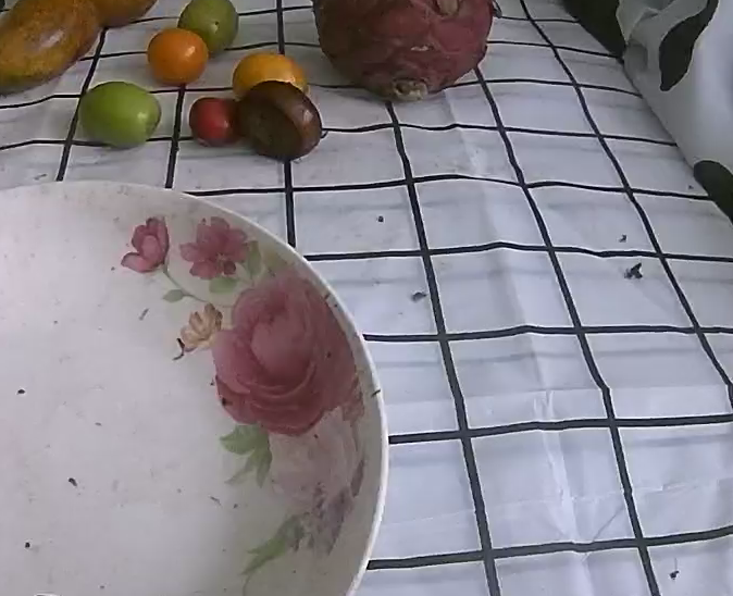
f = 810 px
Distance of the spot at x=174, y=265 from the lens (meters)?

0.257

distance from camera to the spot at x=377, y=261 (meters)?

0.286

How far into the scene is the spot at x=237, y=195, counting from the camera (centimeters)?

31.1

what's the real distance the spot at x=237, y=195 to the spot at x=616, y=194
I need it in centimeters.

15.3

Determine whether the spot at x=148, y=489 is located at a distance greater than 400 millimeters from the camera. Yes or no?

no

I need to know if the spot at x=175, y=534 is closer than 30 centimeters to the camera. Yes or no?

yes

